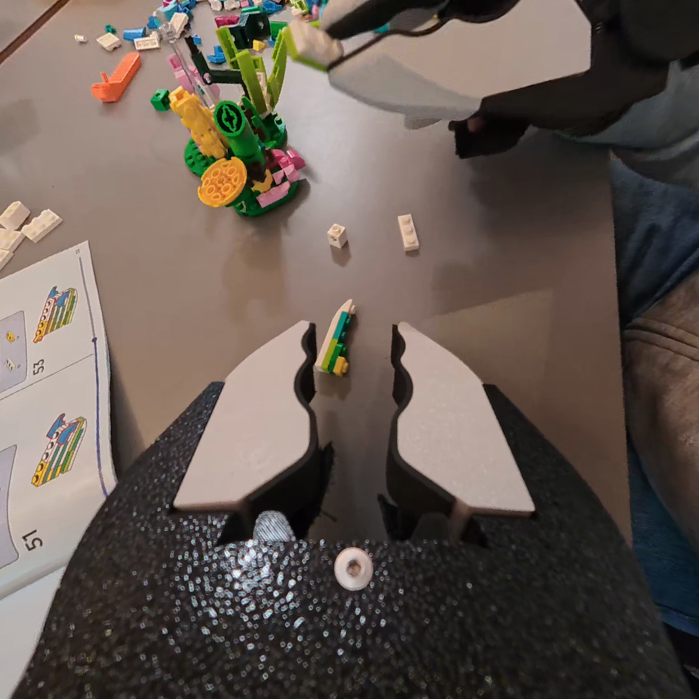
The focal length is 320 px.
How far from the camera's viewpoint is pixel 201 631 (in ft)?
0.141

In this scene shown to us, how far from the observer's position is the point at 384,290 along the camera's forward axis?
176 mm

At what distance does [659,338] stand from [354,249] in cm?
20.6

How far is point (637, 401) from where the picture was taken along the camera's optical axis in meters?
0.200

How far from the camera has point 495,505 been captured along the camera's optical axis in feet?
0.205

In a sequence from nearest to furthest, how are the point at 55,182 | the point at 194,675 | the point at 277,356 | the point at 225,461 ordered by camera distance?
the point at 194,675
the point at 225,461
the point at 277,356
the point at 55,182

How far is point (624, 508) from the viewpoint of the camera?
0.124 metres

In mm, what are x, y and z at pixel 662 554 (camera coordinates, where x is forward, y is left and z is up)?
(222, -219, -144)

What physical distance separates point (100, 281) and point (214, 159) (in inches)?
4.50

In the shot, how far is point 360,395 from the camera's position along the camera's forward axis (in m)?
0.154

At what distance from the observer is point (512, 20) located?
0.352 feet

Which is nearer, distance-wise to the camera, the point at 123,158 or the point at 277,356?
the point at 277,356

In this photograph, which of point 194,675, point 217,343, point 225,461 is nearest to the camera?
point 194,675

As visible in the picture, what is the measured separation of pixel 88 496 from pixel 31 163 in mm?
293

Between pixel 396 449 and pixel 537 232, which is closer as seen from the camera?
pixel 396 449

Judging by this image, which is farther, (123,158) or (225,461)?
(123,158)

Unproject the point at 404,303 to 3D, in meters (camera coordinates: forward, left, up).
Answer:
(0.171, -0.029, 0.024)

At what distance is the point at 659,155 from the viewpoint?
18.0cm

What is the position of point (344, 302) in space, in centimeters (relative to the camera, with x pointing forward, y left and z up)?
(17.6, 0.3, 2.6)

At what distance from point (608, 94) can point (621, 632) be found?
0.540ft

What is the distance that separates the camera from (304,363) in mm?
102

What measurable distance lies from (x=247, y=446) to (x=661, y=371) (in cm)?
24.6

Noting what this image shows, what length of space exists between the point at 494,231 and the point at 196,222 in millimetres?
190
